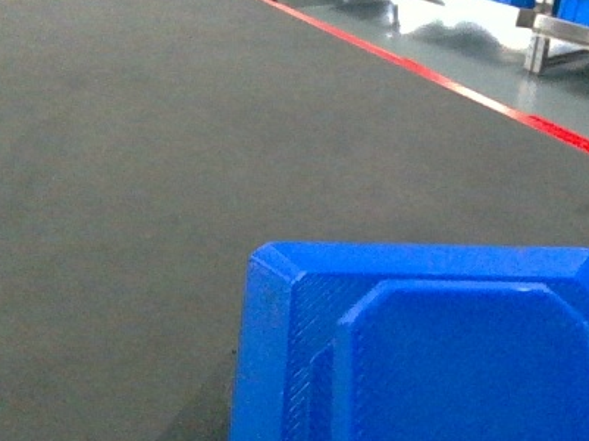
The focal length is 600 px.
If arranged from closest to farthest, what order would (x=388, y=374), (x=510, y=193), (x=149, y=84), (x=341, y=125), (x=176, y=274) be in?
(x=388, y=374) < (x=176, y=274) < (x=510, y=193) < (x=341, y=125) < (x=149, y=84)

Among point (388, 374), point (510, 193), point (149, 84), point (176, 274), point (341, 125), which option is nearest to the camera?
point (388, 374)

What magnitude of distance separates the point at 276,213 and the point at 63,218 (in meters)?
0.186

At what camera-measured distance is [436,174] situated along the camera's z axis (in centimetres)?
60.6

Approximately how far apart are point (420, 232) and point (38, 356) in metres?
0.304

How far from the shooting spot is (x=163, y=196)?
57.8 cm

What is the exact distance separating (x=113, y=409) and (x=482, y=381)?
33.7 centimetres

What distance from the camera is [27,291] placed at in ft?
1.506

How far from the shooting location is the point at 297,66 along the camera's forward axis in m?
0.911

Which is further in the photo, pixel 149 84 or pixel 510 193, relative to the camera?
pixel 149 84

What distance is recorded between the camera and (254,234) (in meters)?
0.518

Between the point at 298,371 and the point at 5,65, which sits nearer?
the point at 298,371

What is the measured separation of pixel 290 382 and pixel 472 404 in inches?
0.78

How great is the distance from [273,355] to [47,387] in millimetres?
355

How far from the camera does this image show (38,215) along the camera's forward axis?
55.3 cm

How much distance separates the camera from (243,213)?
21.47 inches

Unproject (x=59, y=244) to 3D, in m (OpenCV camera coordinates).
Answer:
(-0.191, 0.020, 0.512)

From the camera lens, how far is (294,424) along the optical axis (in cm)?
6.3

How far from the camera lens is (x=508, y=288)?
2.51 inches

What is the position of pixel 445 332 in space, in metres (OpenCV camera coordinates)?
(0.017, 0.012, 0.064)

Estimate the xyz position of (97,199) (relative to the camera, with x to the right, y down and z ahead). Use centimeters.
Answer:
(-18.1, -2.0, 57.5)

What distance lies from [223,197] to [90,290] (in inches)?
6.31

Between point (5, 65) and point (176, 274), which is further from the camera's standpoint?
point (5, 65)
